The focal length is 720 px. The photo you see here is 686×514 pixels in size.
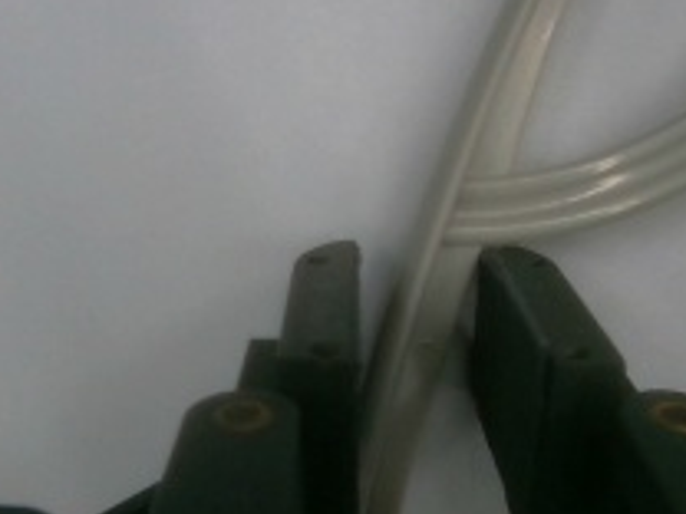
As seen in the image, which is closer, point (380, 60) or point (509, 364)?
point (509, 364)

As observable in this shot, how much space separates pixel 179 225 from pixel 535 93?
6.0 centimetres

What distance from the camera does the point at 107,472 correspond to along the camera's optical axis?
115 mm

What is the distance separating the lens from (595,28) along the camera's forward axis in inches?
4.43

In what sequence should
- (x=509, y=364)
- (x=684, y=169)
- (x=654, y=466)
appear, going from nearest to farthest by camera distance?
(x=654, y=466), (x=509, y=364), (x=684, y=169)

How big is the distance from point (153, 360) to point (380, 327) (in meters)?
0.04

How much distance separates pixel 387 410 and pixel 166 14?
7.2 centimetres

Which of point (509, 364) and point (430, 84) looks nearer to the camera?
point (509, 364)

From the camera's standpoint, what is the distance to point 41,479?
0.380ft

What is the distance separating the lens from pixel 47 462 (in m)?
0.12

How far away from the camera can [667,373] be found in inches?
4.36

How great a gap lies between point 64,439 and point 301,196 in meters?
0.06

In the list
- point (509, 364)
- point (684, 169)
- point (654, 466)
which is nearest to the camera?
point (654, 466)

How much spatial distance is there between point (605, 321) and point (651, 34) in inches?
1.81

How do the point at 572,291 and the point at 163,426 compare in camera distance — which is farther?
the point at 163,426

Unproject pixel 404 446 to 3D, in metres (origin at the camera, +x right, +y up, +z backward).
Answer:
(0.009, -0.028, -0.107)

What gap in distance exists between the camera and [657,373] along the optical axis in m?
0.11

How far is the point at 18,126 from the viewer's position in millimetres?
117

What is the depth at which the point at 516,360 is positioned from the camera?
0.08m

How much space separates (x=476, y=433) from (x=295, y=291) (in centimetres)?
4.5

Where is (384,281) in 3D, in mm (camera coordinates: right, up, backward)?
(6, -4, -110)

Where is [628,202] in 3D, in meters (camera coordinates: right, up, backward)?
(0.043, 0.008, -0.108)

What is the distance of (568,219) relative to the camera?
0.11m
